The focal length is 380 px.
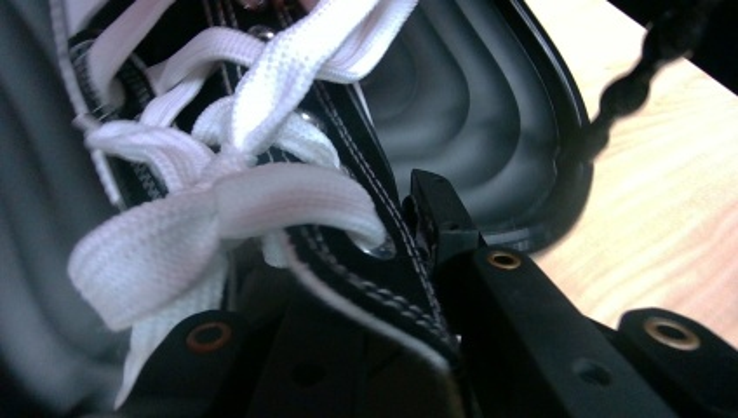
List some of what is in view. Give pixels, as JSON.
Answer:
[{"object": "black sneaker", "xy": [348, 288]}]

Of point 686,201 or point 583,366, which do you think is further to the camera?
point 686,201

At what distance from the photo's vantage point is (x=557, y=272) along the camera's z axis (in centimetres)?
27.0

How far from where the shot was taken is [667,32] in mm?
129

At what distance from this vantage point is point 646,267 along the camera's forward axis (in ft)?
0.890

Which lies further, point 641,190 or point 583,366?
point 641,190

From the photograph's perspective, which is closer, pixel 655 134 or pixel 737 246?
pixel 737 246

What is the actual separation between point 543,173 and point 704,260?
18.3cm

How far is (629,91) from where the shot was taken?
14.7cm

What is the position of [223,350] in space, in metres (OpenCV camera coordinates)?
(-0.022, 0.021, 0.057)

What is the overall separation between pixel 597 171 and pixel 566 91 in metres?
0.155

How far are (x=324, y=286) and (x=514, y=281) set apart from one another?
0.035 m

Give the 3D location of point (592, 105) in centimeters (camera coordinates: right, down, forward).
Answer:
(19.9, -9.2, 33.4)

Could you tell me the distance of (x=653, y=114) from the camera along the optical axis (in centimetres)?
33.5

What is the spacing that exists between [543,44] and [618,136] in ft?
0.621

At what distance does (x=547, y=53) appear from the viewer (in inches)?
7.33

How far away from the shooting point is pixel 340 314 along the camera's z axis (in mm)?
65

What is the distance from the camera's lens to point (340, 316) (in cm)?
6.5
